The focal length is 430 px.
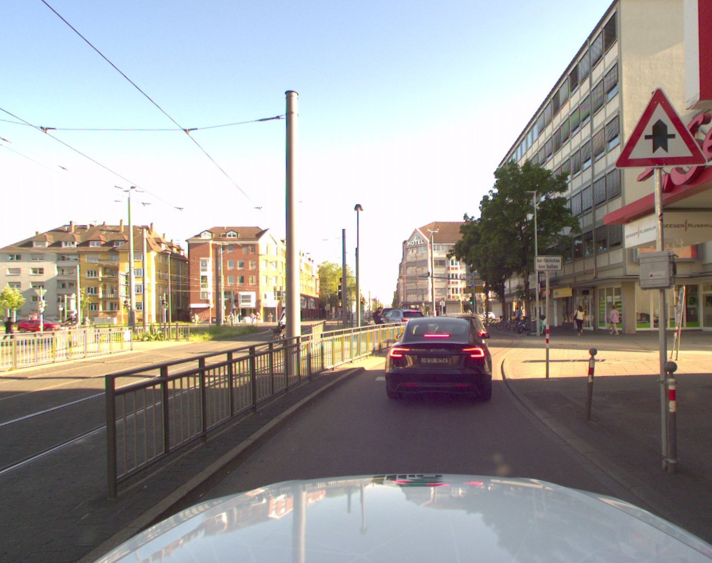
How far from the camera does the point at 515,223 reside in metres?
31.4

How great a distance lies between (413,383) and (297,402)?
1868 millimetres

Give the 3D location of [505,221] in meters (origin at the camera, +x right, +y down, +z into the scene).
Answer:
(9.74, -3.72, 27.08)

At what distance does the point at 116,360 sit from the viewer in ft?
48.4

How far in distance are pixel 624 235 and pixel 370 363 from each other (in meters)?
6.88

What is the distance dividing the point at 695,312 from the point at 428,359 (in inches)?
1006

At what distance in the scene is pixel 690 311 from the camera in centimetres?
2460

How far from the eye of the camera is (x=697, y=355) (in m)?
13.0

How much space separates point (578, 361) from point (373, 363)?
597cm

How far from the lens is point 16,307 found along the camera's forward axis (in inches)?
3004

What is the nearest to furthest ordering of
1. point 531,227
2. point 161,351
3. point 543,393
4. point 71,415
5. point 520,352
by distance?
point 71,415 → point 543,393 → point 520,352 → point 161,351 → point 531,227

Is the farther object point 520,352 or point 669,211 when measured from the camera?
point 520,352

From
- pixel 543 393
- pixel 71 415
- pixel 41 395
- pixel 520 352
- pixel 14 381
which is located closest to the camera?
pixel 71 415

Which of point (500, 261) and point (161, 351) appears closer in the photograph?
point (161, 351)

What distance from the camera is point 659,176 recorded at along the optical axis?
12.8ft

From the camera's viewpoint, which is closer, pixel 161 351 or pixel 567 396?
pixel 567 396

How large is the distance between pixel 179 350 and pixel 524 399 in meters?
14.9

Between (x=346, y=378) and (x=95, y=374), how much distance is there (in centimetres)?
654

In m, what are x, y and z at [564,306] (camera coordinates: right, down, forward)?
(17.50, 2.07, 34.24)

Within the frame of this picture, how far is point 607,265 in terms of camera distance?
26.1m

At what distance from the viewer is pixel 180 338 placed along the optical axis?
23465 millimetres

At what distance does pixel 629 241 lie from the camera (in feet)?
28.1

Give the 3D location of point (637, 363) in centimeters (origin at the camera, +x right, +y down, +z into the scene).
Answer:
(764, 218, 1077)
